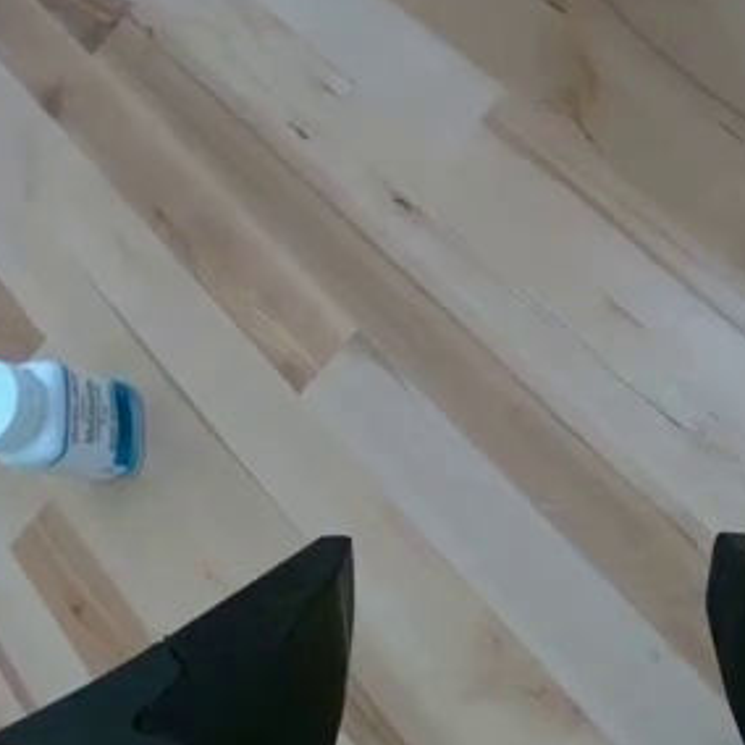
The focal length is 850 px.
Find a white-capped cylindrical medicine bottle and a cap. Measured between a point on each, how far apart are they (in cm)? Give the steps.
White-capped cylindrical medicine bottle: at (53, 418), depth ~ 38.4 cm
Cap: at (1, 397), depth ~ 36.8 cm
Offset across the image ~ 1.8 cm
Depth offset = 38.4 - 36.8 = 1.6 cm
Total distance = sqrt(offset across the image**2 + depth offset**2) = sqrt(1.8**2 + 1.6**2) = 2.4 cm
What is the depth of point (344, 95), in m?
0.436
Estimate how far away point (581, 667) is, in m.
0.347
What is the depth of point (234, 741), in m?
0.064
